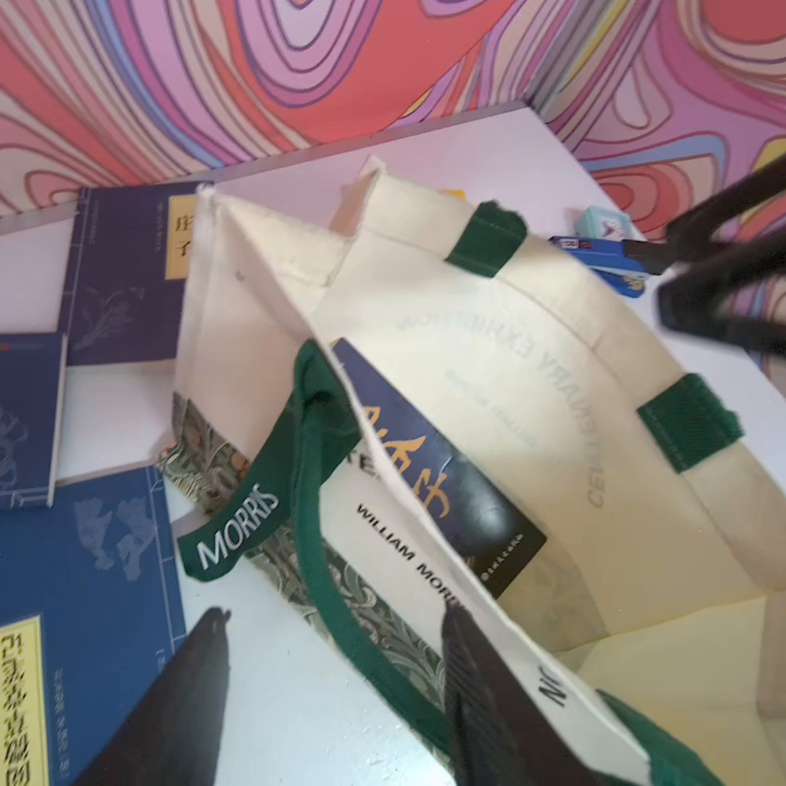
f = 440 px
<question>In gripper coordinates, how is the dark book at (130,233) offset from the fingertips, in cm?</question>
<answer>left: 18.8, up: 2.1, forward: 36.6</answer>
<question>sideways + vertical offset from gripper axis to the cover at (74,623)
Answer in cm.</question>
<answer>left: 17.1, down: 17.7</answer>
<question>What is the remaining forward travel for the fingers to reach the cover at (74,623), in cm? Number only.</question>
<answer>13.2</answer>
